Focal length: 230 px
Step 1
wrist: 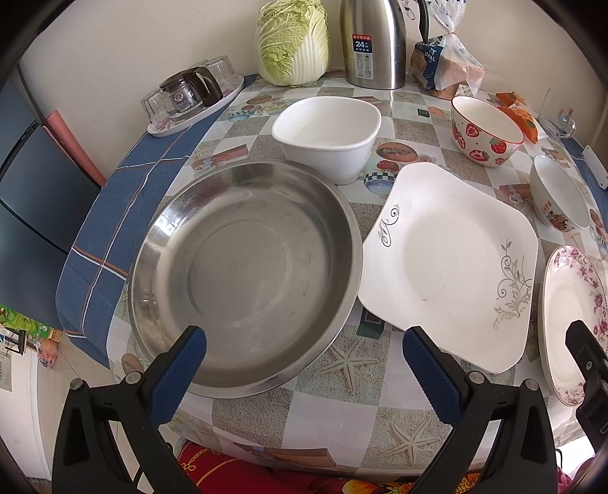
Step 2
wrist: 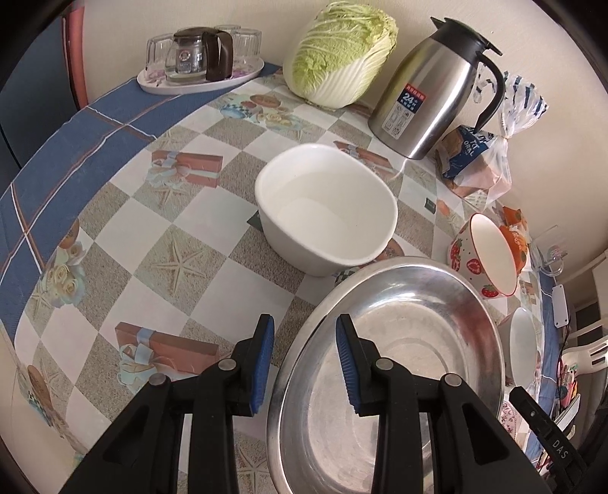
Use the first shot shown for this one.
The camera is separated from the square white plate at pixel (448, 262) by eighteen centimetres.
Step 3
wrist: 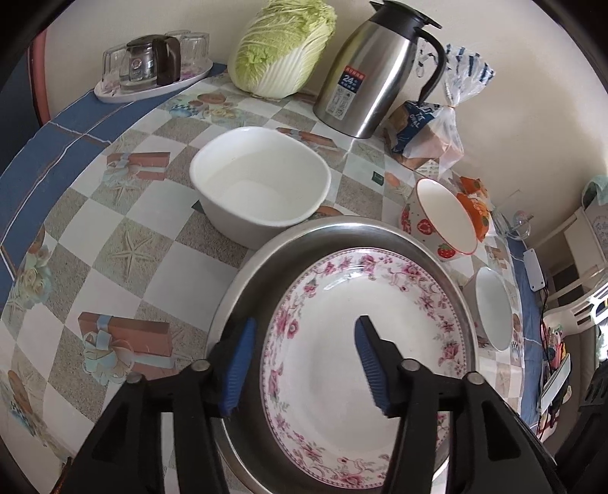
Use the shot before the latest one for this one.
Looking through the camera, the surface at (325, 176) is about twenty-two centimetres away.
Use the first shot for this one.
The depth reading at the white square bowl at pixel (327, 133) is twenty-seven centimetres.
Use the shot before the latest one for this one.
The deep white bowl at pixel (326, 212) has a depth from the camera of twenty-four centimetres.
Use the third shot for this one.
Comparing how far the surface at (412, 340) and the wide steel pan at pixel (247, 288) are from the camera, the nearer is the wide steel pan at pixel (247, 288).
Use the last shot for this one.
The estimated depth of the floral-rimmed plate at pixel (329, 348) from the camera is sixteen centimetres.
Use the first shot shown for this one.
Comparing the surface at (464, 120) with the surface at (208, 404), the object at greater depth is the surface at (464, 120).
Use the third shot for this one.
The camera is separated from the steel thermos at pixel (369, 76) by twenty-six centimetres.
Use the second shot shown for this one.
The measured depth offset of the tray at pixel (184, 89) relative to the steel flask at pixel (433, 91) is four centimetres.
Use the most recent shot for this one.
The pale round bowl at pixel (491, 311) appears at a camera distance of twenty-five centimetres.
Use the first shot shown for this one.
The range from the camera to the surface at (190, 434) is fifteen centimetres.
